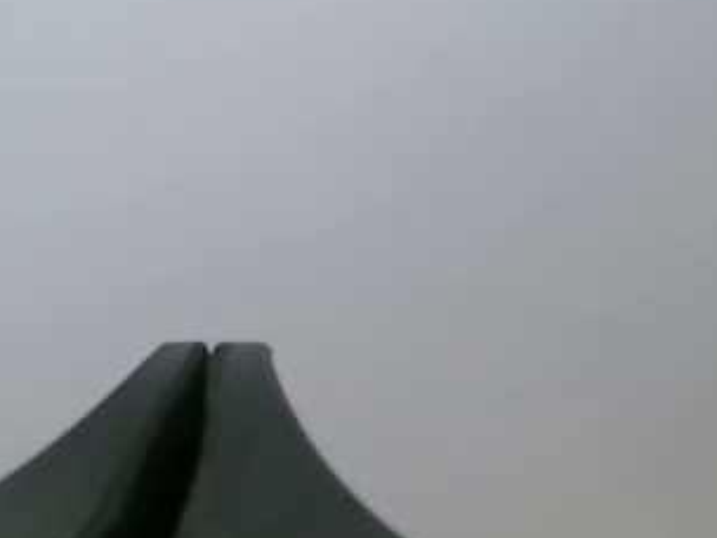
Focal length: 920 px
How far does the camera sit from pixel x=149, y=315? -> 52.4 centimeters
Pixel x=187, y=237 — depth? -> 51.3 centimeters
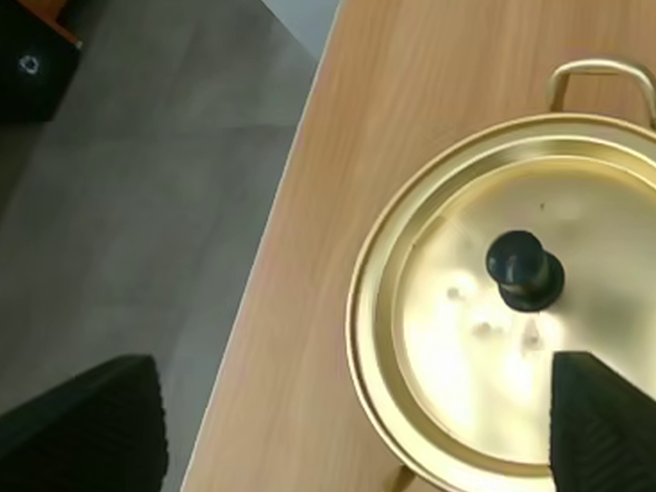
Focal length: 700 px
How far does the camera sit from pixel x=22, y=126? -> 214.5 centimeters
Pixel x=572, y=169 — depth? -> 29.0 centimeters
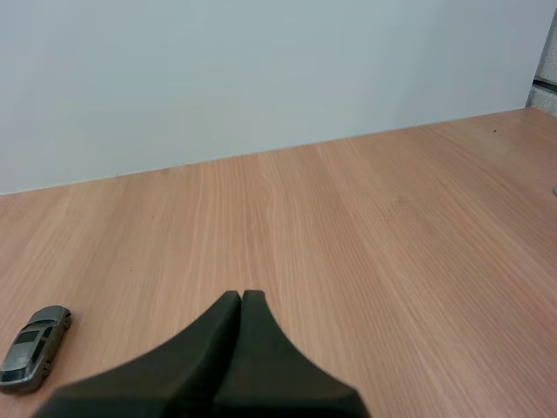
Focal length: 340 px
How far does the camera sit from pixel x=471, y=96? -> 47.7 centimeters
Pixel x=252, y=134 — depth? -> 46.8 centimeters
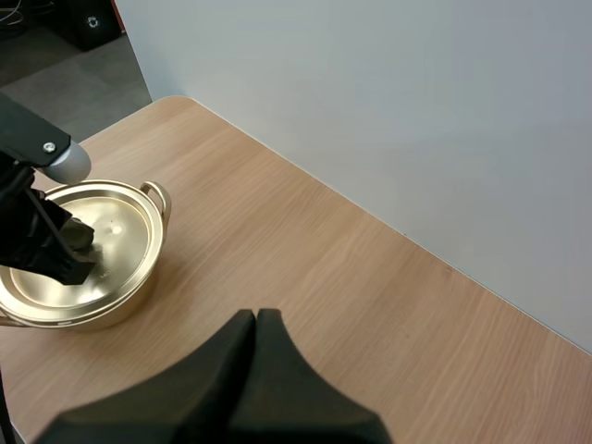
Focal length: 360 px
How far does the camera sit from pixel x=46, y=73? -> 181.2 centimeters
Pixel x=522, y=296 — depth? -> 42.3 centimeters
